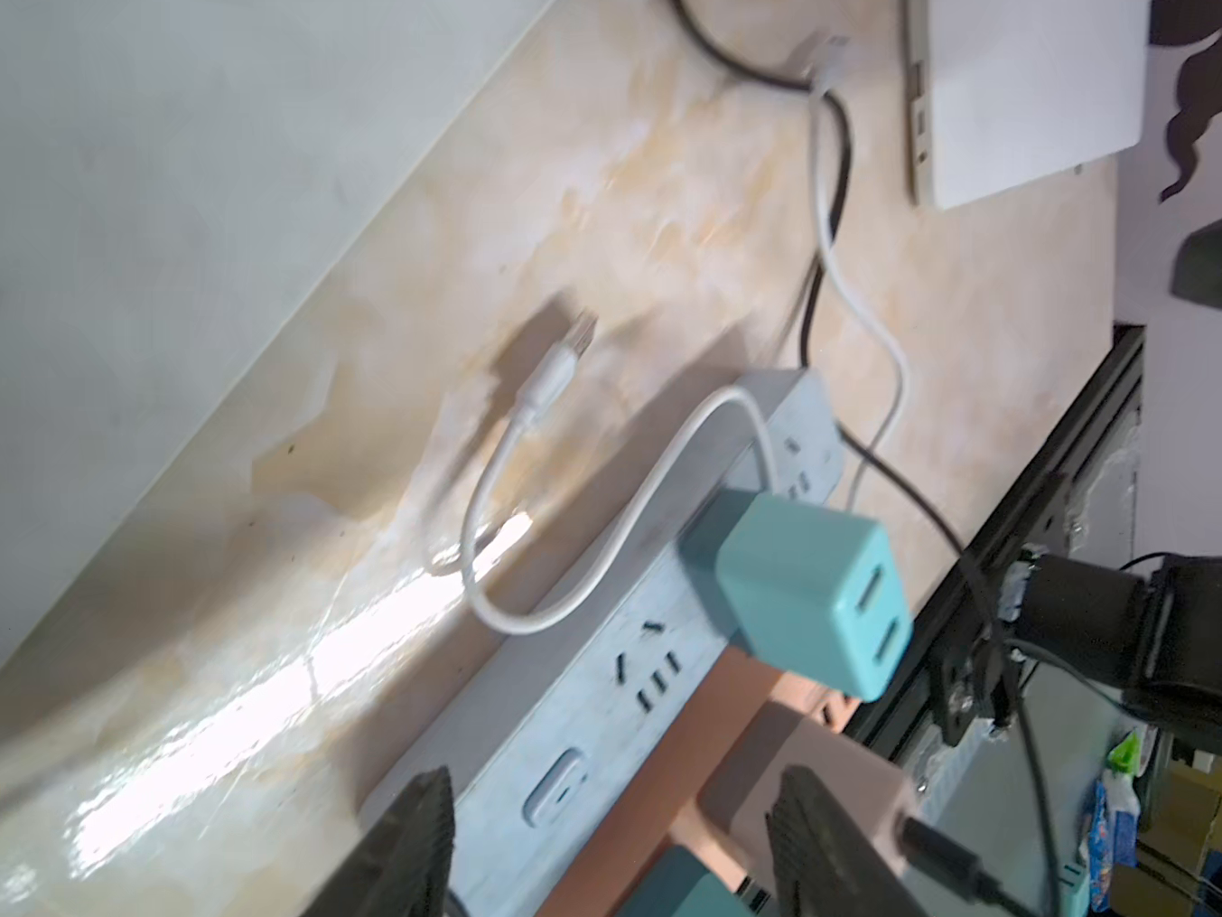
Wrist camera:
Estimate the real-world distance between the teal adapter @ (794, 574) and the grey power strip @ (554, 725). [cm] roughly 6.5cm
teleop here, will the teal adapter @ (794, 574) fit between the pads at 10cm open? yes
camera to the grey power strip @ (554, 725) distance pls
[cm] roughly 14.3cm
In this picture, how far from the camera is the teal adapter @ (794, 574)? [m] roughly 0.140m
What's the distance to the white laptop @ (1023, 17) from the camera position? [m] roughly 0.286m
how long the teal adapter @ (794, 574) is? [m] roughly 0.059m
